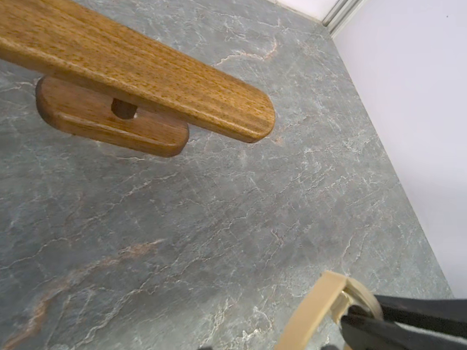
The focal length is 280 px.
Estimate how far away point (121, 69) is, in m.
0.203
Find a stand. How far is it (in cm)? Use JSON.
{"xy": [76, 42], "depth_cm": 18.9}
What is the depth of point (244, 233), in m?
0.308
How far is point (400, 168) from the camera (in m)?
0.602
